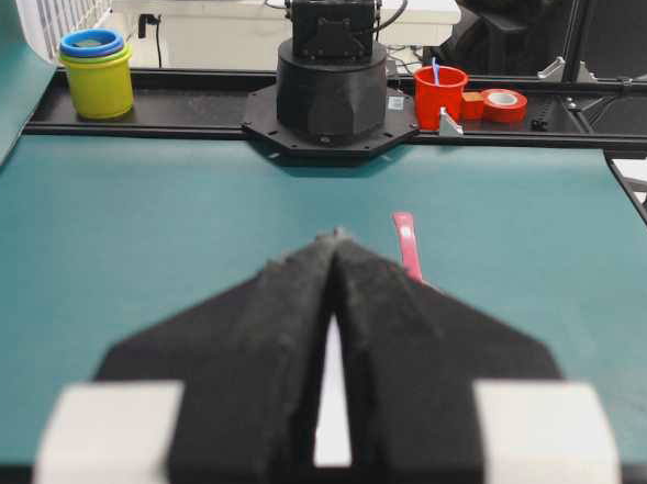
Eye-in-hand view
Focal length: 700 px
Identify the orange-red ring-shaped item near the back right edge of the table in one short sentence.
It is a roll of tape.
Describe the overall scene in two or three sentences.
A robot gripper with dark fingers and white parts reaches over a green work surface, where a slim pinkish-red item lies partly hidden behind it. Along the back edge are a black robot base, a stack of yellow and blue cups or buckets on the left, and a red cup and a roll of tape on the right. Behind them are some cables and a white surface.
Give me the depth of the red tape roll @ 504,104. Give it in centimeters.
approx. 83.5 centimeters
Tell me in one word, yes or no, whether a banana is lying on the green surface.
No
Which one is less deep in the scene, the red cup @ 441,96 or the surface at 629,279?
the surface at 629,279
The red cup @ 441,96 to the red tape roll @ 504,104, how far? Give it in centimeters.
approx. 8.5 centimeters
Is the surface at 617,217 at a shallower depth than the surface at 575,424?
no
